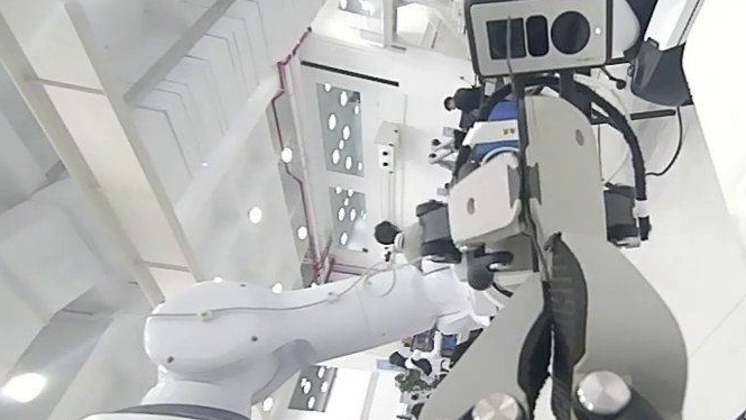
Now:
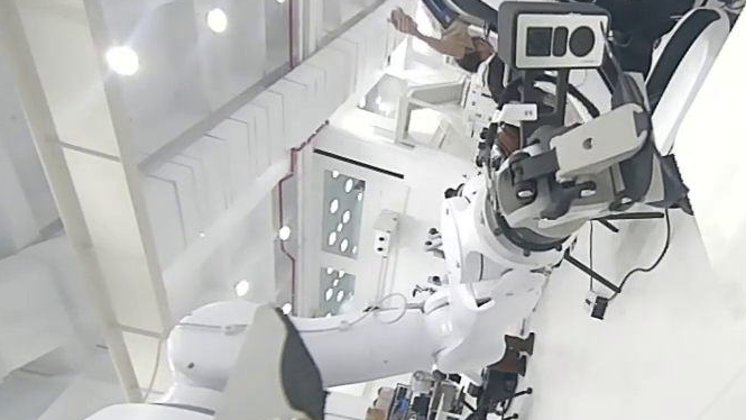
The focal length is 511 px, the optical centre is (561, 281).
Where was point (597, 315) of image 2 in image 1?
hidden
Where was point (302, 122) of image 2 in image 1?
[283, 32]
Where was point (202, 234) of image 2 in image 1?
[204, 164]
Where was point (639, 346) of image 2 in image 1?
[656, 251]
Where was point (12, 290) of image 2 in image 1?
[32, 237]
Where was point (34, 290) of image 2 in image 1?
[53, 235]
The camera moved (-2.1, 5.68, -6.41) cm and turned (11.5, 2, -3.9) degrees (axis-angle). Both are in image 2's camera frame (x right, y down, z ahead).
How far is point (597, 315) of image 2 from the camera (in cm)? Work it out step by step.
Same point in image 1: hidden, so can't triangulate
Depth ≈ 308.1 cm
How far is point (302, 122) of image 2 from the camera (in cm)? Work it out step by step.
Same point in image 1: (283, 32)
Lens distortion: too large to triangulate
Depth ≈ 519.7 cm
